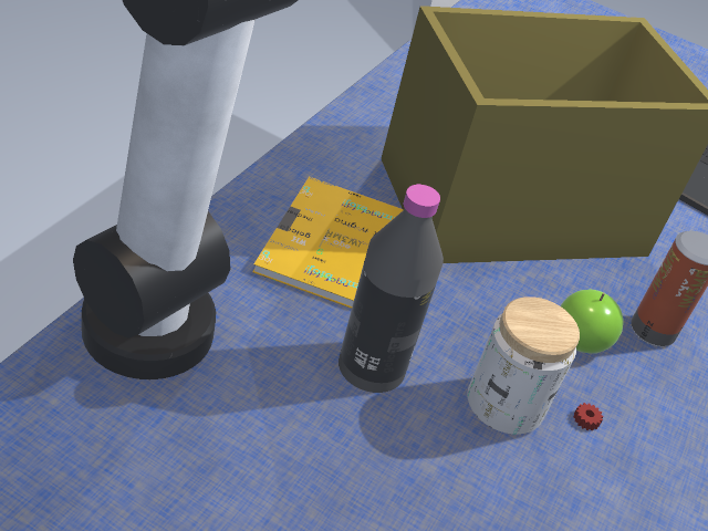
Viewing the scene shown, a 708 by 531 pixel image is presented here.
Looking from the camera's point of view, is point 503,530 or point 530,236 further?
point 530,236

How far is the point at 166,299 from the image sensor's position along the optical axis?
0.86 m

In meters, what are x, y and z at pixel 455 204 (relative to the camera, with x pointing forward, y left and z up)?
(1.063, -0.111, 0.068)

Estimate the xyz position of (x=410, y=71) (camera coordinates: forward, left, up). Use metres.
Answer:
(1.144, -0.068, 0.230)

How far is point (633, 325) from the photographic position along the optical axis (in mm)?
1095

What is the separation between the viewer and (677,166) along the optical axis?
3.637 ft

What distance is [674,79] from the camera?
113.0 cm

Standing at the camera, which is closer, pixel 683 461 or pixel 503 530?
pixel 503 530

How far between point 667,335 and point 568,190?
0.640 feet

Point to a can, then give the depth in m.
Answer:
[674, 290], 1.032 m

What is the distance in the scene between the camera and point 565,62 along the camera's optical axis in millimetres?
1205

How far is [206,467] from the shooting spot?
2.815 ft

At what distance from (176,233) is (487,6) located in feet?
3.27

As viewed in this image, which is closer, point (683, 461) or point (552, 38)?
point (683, 461)

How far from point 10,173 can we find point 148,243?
1.49 m

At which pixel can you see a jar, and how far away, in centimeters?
[523,365], 88.4 centimeters

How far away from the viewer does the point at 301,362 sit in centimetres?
97.1

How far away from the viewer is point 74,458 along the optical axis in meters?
0.84

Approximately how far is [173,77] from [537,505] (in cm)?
50.7

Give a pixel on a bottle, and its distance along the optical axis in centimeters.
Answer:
(393, 295), 87.1 centimeters

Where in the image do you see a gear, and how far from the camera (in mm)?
(587,416), 975 mm
